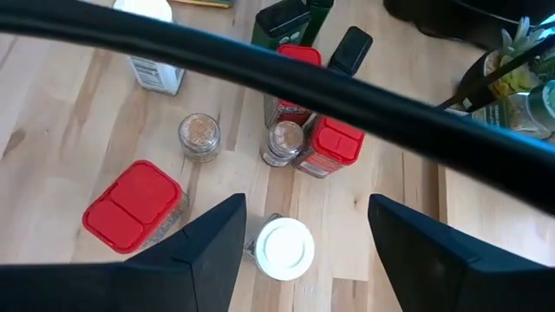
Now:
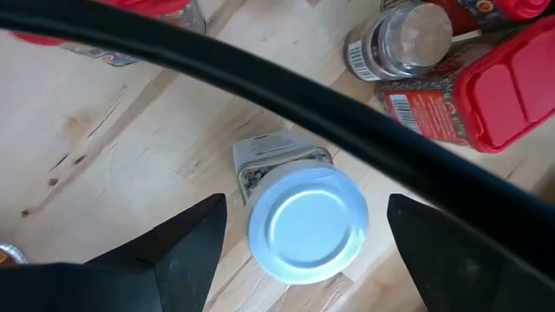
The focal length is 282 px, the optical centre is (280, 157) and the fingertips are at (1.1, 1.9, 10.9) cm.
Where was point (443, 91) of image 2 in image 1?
[313, 152]
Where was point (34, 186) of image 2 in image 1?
out of view
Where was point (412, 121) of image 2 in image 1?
[318, 169]
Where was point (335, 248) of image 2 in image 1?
[302, 255]
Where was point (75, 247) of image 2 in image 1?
out of view
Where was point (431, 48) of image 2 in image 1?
[294, 138]
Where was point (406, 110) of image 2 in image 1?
[311, 166]
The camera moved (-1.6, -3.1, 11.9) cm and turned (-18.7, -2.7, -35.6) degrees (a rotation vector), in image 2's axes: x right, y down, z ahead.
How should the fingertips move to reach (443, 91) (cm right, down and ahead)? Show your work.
Match in image 1: (313, 152)
Lens distortion: small
Corrected for the turn = (313, 152) rotated by (18.7, 2.7, 35.6) degrees = (353, 88)
Parallax in x = 353 - 443 = -90 px
Pixels from centre = 353 - 280 = 73 px
Depth = (focal length * move right - pixels from centre * move ahead) / parallax = (282 * (-1.6) - 73 * 11.9) / (-90) = (-451.2 - 868.7) / (-90) = -1319.9 / (-90) = 14.7 cm
Right of the camera = (x - centre x) * depth / focal length = (443 - 280) * 14.7 / 282 = 8.5 cm
Down from the camera = (y - centre y) * depth / focal length = (91 - 157) * 14.7 / 282 = -3.4 cm
Offset = (right, down, depth) - fingertips = (8.5, -3.4, 14.7) - (1.1, 1.9, 10.9) = (7.4, -5.3, 3.8) cm
Between the fingers? no
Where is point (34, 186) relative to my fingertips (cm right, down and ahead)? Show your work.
Match in image 1: out of view, so can't triangulate
Estimated depth: about 17.7 cm
Right of the camera: about -15.7 cm
Down from the camera: about 1.9 cm
Offset = (right, down, depth) - fingertips = (-15.7, 1.9, 17.7) - (1.1, 1.9, 10.9) = (-16.8, 0.0, 6.8) cm
Between the fingers? no
